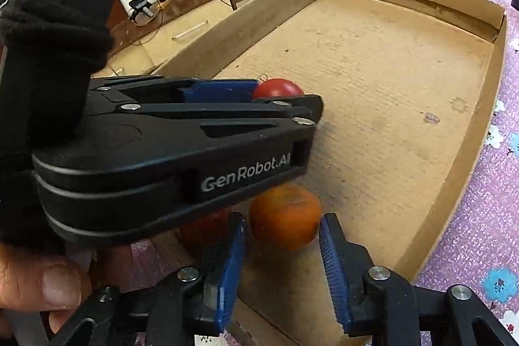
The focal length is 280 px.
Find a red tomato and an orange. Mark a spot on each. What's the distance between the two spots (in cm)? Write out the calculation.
Red tomato: at (274, 88), depth ≈ 16.4 cm
Orange: at (284, 214), depth ≈ 11.7 cm
Offset in the image plane ≈ 6.3 cm
Depth offset = 16.4 − 11.7 = 4.7 cm
Straight-line distance = √(offset in the image plane² + depth offset²) = √(6.3² + 4.7²) = 7.9 cm
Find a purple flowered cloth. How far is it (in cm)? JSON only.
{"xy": [505, 251], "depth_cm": 11.5}
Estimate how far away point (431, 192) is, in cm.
13.9
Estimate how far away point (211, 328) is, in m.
0.06
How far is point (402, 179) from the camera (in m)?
0.15
